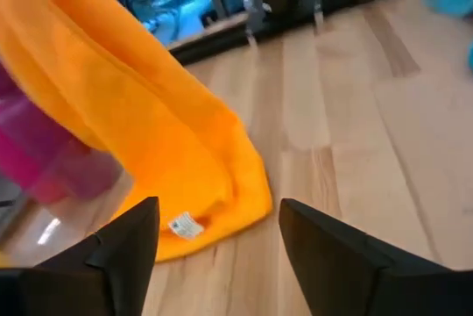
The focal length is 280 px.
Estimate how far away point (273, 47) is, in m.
0.45
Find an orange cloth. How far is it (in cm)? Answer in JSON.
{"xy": [91, 66], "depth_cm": 21.4}
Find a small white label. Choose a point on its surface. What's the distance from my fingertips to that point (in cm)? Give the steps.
Where the fingertips would meet: at (223, 210), depth ≈ 11.0 cm
Small white label: at (184, 226), depth ≈ 22.8 cm
Forward = object depth - fingertip depth = 22.8 - 11.0 = 11.8 cm
Right of the fingertips ≈ -2.0 cm
Down from the fingertips ≈ 3.4 cm
Total distance = √(forward² + right² + down²) = √(11.8² + (-2.0)² + 3.4²) = 12.4 cm
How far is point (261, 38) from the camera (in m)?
0.48
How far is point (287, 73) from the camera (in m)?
0.37
